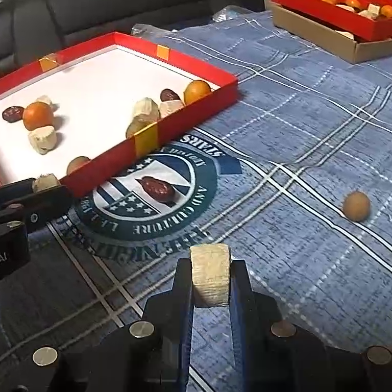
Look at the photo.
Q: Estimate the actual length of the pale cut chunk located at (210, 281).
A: 23 millimetres
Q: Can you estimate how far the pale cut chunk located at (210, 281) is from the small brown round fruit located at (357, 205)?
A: 150 millimetres
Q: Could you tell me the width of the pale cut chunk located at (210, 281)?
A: 13 millimetres
